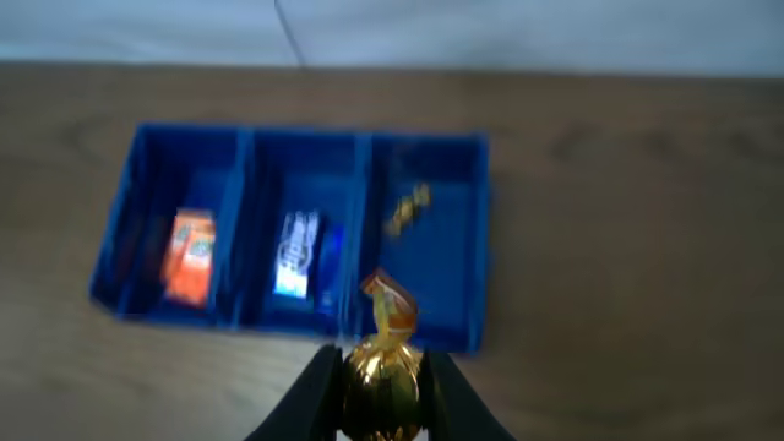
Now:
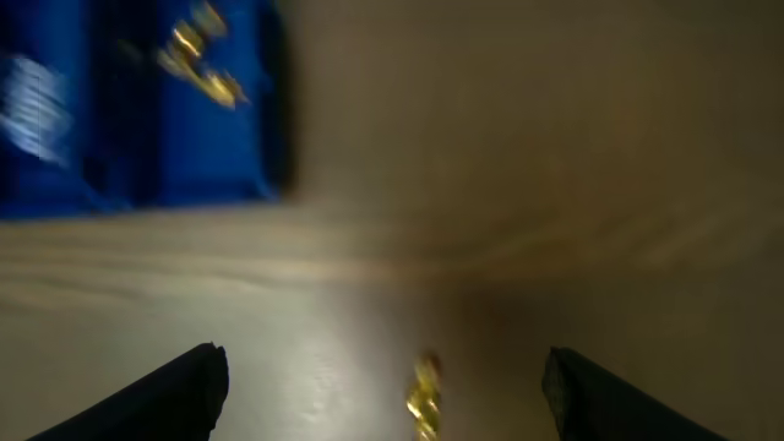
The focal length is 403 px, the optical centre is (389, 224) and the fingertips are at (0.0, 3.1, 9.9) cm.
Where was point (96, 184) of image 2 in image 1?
[350, 321]
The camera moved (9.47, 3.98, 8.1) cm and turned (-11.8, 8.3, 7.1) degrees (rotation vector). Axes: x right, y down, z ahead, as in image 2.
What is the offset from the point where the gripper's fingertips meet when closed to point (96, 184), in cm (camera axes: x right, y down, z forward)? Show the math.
In image 1: (350, 321)
Lens distortion: small
Without the rotation = (350, 321) rotated by (11.8, -8.3, -7.1) degrees = (299, 245)
Parallax in x = 299 - 96 = 203 px
Pixels from centre = 299 - 389 = -90 px
Depth = (focal length * move right - pixels from centre * move ahead) / parallax = (403 * 9.47 - (-90) * 8.1) / 203 = (3816.41 - (-729)) / 203 = 4545.41 / 203 = 22.4 cm
Right of the camera ~ -16.5 cm
Down from the camera ~ -2.3 cm
Offset = (right, down, depth) - fingertips = (-16.5, -2.3, 22.4) - (0.0, 3.1, 9.9) = (-16.5, -5.4, 12.5) cm
Between the fingers? no
